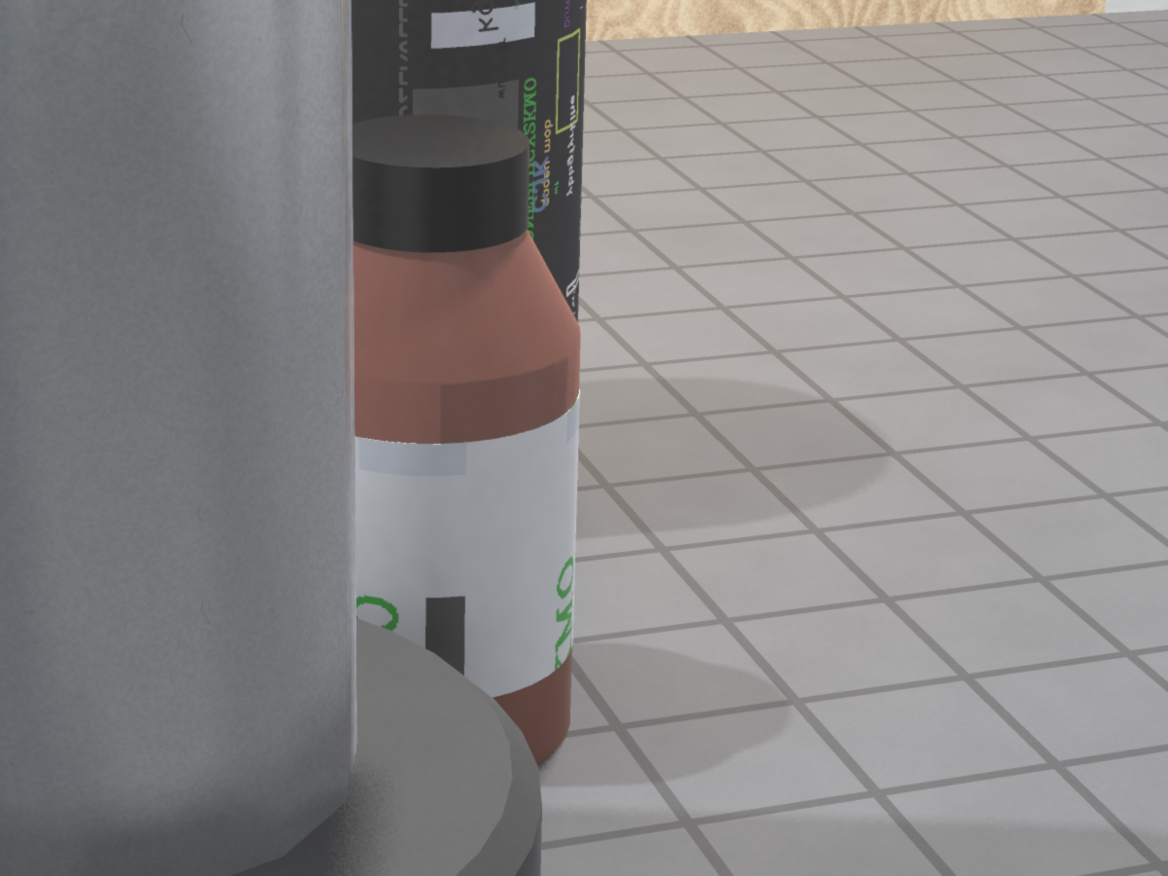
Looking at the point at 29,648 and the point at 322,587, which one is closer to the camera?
the point at 29,648

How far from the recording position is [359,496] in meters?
0.384

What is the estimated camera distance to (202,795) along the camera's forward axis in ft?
0.997

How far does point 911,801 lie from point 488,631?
0.237ft

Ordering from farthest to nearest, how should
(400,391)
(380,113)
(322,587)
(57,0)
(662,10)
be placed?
(662,10) → (380,113) → (400,391) → (322,587) → (57,0)

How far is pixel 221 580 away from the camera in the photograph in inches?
11.64

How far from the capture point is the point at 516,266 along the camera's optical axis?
0.383 metres

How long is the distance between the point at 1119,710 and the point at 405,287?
14.6 centimetres

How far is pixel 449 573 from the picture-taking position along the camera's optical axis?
0.387 m

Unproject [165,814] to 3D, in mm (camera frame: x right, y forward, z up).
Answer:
(-50, 302, -45)

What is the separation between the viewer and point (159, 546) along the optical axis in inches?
11.36

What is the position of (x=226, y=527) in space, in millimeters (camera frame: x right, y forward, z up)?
(-41, 294, -10)

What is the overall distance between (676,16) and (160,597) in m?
0.796

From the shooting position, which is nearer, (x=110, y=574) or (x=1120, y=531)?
(x=110, y=574)

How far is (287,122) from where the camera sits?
28.4cm

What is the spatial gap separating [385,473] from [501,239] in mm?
39

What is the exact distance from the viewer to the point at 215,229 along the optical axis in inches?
11.03
